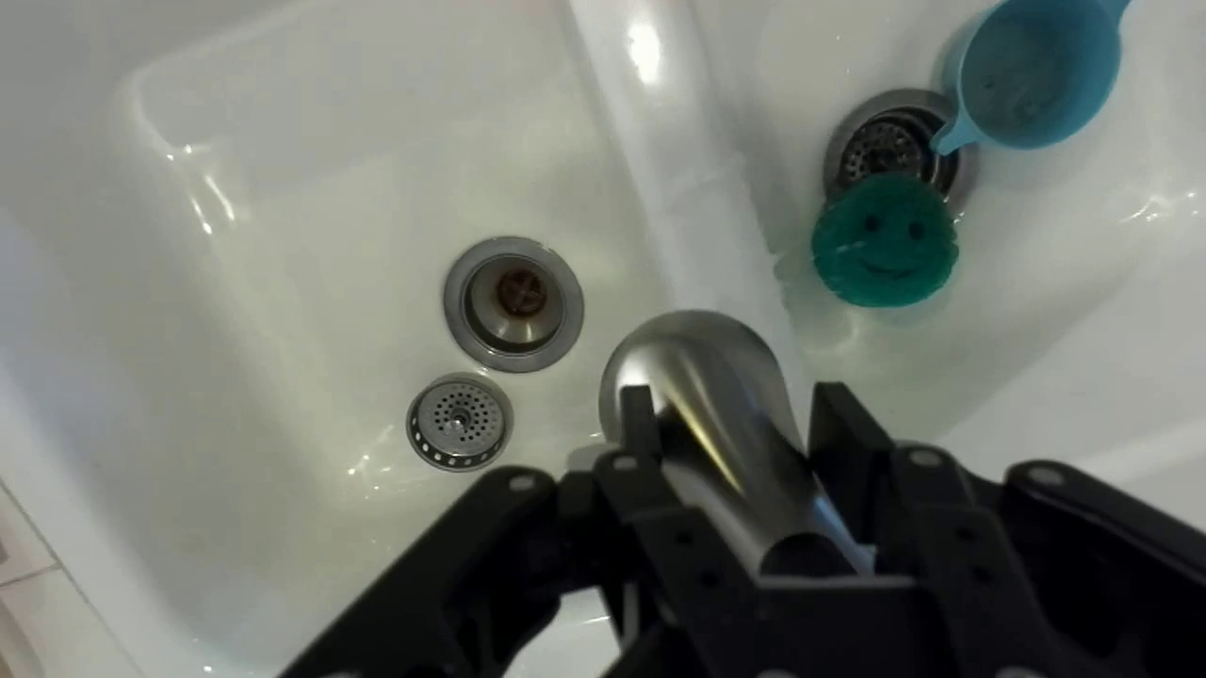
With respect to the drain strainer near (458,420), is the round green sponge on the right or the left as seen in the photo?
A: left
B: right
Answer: B
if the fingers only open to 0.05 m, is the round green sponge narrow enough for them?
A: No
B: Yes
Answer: A
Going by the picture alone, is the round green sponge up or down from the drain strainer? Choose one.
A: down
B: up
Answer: B
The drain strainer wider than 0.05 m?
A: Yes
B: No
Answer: A
